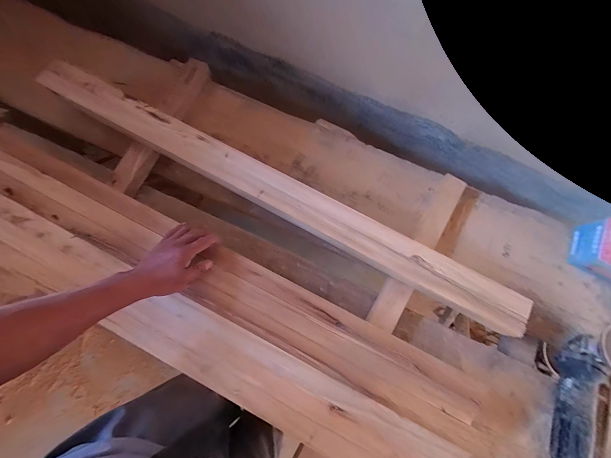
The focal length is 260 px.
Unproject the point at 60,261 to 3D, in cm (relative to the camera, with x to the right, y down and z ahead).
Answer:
(-50.2, 6.6, 52.8)

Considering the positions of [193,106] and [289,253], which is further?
[193,106]

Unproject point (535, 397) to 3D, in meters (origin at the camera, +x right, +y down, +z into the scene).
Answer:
(0.496, 0.362, 0.554)

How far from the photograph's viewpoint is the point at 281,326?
0.500m

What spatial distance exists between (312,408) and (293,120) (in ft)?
2.232

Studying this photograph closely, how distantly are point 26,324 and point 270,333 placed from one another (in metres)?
0.337

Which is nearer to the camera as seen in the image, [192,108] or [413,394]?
[413,394]

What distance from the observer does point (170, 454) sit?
1.050ft

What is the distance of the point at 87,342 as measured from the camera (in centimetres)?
122.0

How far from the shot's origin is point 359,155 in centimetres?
69.2

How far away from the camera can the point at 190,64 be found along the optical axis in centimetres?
71.3

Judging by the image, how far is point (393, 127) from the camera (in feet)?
2.545

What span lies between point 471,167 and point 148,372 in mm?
1576

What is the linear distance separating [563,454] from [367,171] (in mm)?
689

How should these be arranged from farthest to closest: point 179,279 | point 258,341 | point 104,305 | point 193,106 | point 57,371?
point 57,371 → point 193,106 → point 258,341 → point 179,279 → point 104,305

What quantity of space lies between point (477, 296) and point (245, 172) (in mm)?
541

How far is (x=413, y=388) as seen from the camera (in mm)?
472

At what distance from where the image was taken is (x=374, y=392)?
0.468m

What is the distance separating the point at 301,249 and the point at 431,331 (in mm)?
400

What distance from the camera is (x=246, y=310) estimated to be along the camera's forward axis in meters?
0.504

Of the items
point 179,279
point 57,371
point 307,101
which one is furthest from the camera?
point 57,371

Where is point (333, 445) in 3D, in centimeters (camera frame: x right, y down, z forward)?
(4.9, 37.5, 44.4)

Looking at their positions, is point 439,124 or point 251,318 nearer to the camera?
point 251,318
